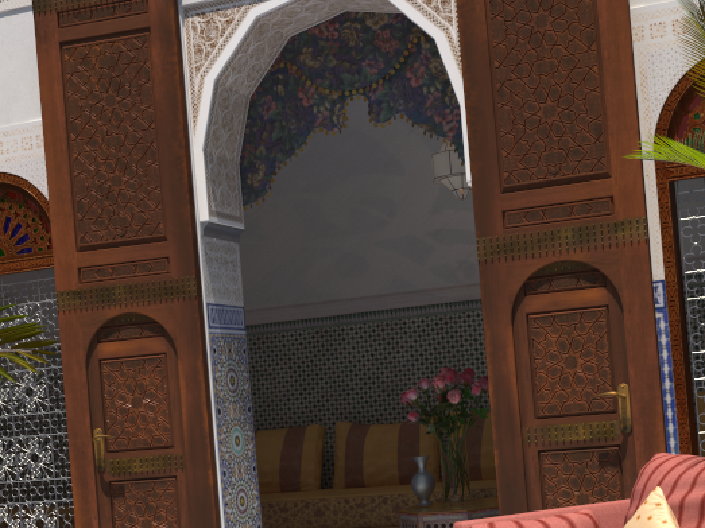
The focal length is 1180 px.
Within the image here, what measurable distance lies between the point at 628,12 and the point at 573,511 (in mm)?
1675

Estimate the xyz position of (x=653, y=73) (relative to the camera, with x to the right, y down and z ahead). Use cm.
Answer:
(97, -62, 382)

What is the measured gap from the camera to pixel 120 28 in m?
4.59

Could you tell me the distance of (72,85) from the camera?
4.64 meters

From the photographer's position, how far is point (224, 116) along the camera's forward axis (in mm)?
4596

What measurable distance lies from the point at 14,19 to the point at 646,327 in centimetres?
279

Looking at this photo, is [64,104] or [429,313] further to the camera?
[429,313]

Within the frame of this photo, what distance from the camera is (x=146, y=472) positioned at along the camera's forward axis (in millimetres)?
4412

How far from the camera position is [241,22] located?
14.7 ft

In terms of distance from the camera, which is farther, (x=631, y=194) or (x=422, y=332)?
(x=422, y=332)

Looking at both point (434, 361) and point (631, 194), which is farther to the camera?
point (434, 361)

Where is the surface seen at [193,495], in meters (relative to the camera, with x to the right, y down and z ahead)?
(-0.58, 0.84, 4.33)

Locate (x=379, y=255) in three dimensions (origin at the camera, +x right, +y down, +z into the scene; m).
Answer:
(0.15, -0.05, 6.70)

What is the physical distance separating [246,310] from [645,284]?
3.66 meters

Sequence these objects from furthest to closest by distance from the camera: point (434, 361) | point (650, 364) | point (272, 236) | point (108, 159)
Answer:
1. point (272, 236)
2. point (434, 361)
3. point (108, 159)
4. point (650, 364)

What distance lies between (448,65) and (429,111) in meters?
0.34

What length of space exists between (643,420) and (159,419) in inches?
70.7

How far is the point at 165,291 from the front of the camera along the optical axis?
14.5ft

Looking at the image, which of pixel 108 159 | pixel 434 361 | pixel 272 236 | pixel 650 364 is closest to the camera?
pixel 650 364

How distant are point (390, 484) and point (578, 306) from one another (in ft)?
8.95

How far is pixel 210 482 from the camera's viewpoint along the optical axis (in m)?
4.31

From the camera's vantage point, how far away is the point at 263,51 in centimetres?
462

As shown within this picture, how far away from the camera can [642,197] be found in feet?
12.3
